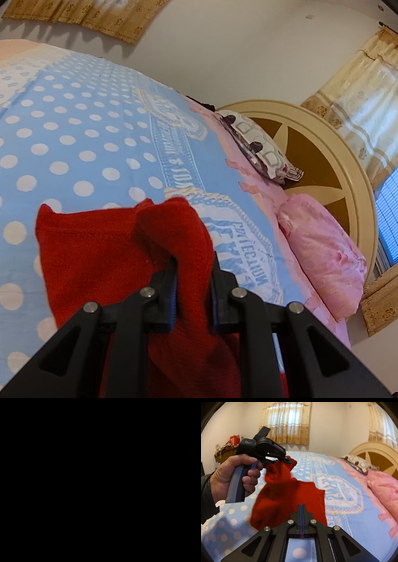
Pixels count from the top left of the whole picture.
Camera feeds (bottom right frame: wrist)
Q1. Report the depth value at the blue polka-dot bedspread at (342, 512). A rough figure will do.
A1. 0.21 m

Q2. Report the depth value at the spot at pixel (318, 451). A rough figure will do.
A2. 1.72 m

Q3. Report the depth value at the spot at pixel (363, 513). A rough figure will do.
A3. 0.20 m

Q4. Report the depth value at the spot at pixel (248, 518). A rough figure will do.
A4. 0.17 m

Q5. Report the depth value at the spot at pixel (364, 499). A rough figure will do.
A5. 0.27 m

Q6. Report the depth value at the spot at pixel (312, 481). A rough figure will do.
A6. 0.36 m

